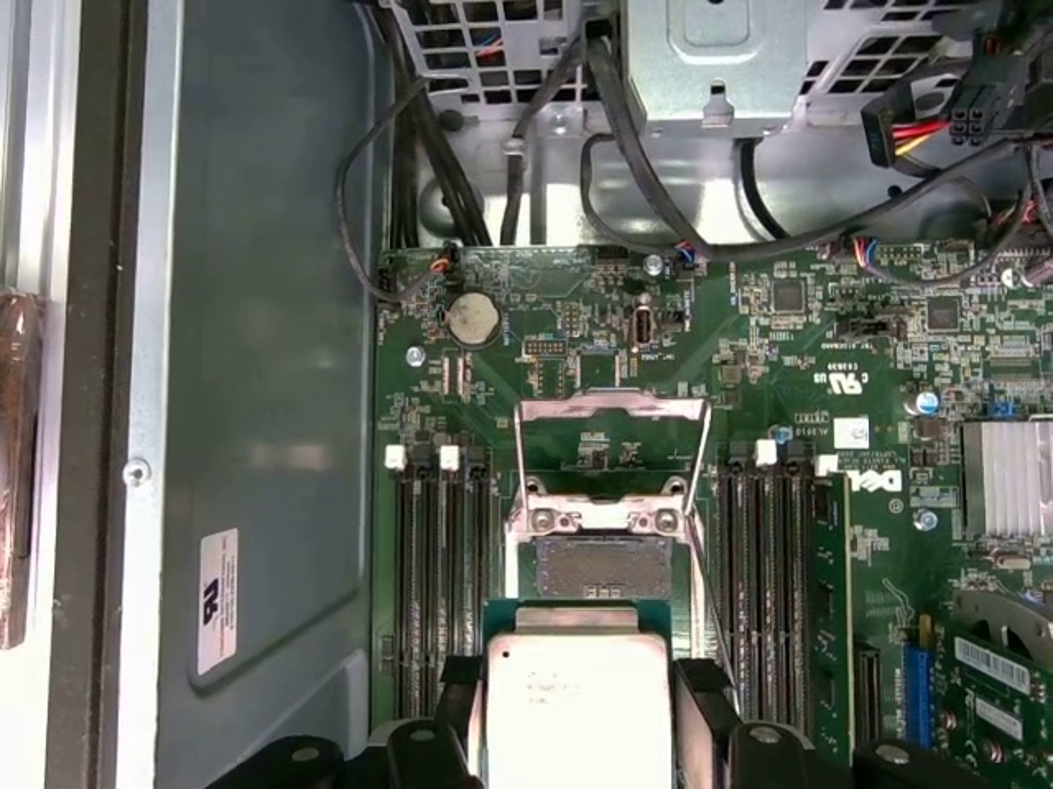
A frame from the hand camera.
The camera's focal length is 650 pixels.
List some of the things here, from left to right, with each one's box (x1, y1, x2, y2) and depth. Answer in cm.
- black cable: [334, 79, 434, 302]; 24.4 cm
- green computer motherboard: [372, 247, 1053, 787]; 21.7 cm
- black memory slot: [393, 472, 415, 717]; 25.1 cm
- black memory slot: [415, 467, 439, 715]; 25.2 cm
- black memory slot: [443, 472, 466, 654]; 25.2 cm
- black memory slot: [471, 459, 490, 653]; 24.6 cm
- black cable: [500, 38, 581, 245]; 23.5 cm
- metal CPU socket bracket: [505, 388, 712, 597]; 24.2 cm
- black cable: [587, 39, 1018, 263]; 18.6 cm
- black memory slot: [712, 473, 739, 666]; 24.4 cm
- black memory slot: [731, 473, 757, 717]; 24.4 cm
- black cable: [739, 138, 790, 240]; 26.1 cm
- black memory slot: [745, 472, 767, 718]; 24.4 cm
- black memory slot: [757, 470, 782, 722]; 24.2 cm
- black memory slot: [772, 467, 795, 723]; 24.1 cm
- black memory slot: [790, 464, 814, 736]; 24.1 cm

